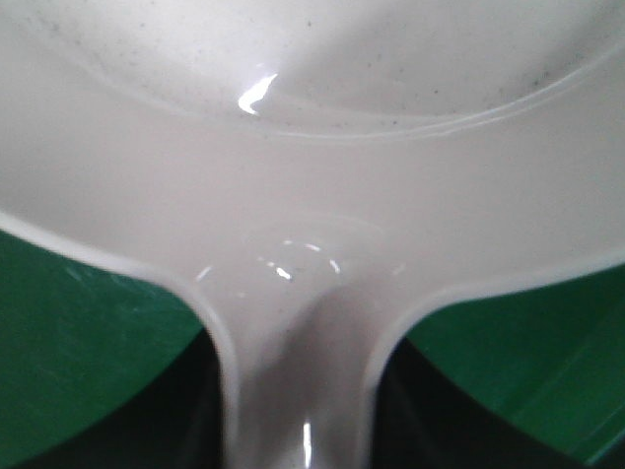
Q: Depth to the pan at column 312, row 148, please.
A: About 12.8 cm from the camera.
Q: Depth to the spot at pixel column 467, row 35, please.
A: About 12.6 cm from the camera.
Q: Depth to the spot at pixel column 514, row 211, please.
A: About 11.0 cm from the camera.
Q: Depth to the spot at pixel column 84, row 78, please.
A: About 11.5 cm from the camera.
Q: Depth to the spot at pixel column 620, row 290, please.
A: About 15.7 cm from the camera.
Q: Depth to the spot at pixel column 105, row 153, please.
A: About 10.9 cm from the camera.
